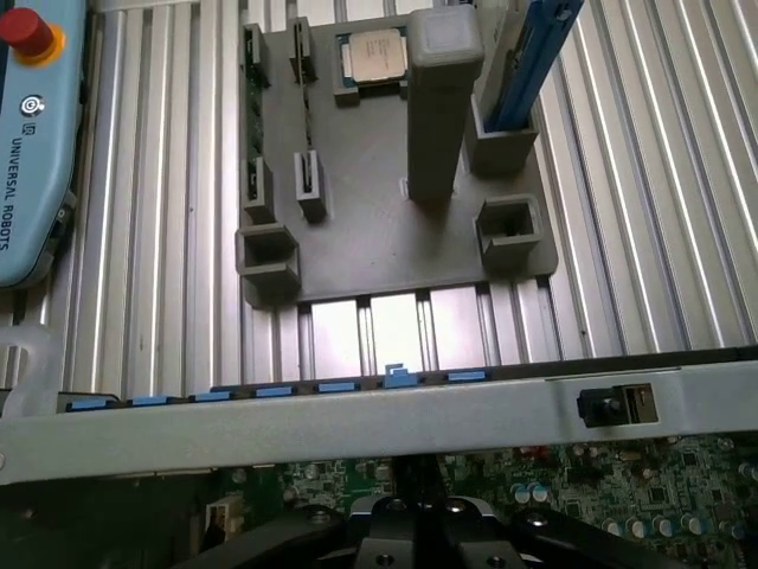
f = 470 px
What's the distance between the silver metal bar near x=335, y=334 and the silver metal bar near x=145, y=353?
5.0 inches

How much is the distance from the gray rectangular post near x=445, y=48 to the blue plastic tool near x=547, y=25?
2.4 inches

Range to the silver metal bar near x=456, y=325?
11.8 inches

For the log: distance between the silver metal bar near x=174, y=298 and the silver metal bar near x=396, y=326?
6.0 inches

